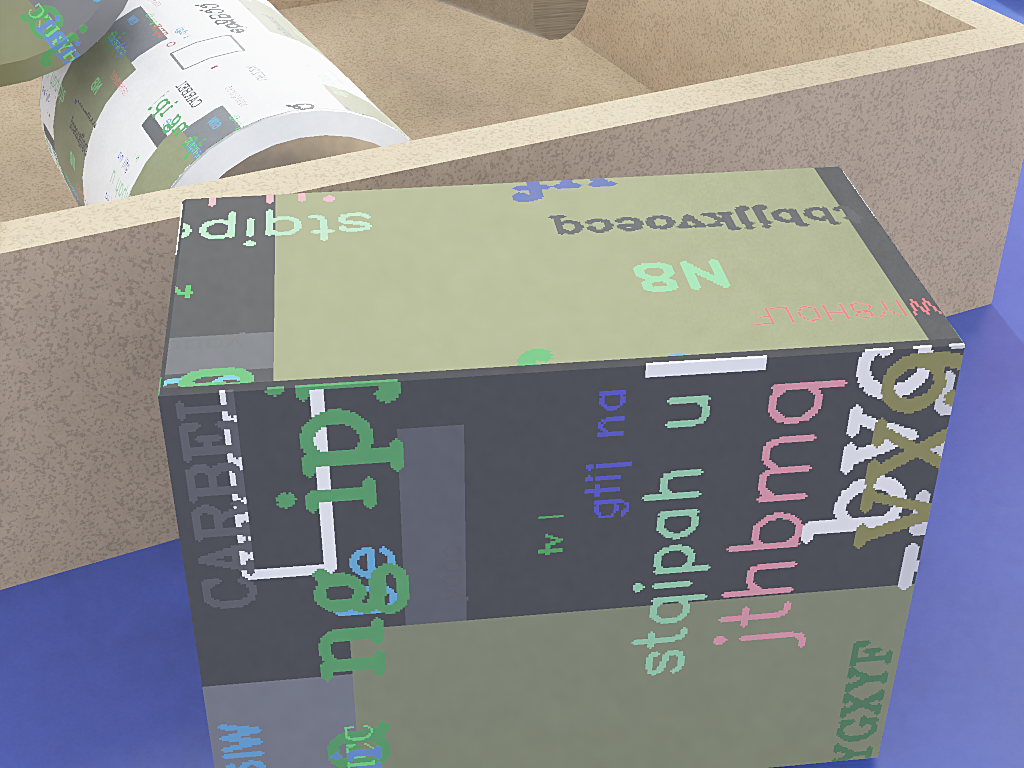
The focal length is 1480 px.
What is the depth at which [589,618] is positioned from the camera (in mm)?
239

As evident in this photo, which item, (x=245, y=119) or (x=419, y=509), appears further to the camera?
(x=245, y=119)

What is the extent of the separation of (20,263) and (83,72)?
112 mm

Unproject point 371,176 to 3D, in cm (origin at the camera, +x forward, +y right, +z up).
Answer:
(29.3, -2.8, 4.1)

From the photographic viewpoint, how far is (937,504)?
0.328 meters

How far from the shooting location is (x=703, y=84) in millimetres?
333

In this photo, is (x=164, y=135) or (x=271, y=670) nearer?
(x=271, y=670)

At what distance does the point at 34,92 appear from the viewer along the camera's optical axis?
19.92 inches

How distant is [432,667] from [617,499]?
43mm

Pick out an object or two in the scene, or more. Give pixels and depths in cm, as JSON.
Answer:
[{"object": "box", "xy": [551, 470], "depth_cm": 22.1}]

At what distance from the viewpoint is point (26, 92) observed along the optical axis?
50.6cm

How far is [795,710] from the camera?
0.257 meters

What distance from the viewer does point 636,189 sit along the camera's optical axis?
25.7 cm

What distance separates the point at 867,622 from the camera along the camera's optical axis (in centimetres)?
24.7

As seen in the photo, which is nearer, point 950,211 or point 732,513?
point 732,513

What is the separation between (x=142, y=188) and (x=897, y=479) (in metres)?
0.175

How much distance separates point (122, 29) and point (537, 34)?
0.141 metres

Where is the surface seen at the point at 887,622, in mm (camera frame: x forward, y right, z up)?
(248, 63, -40)
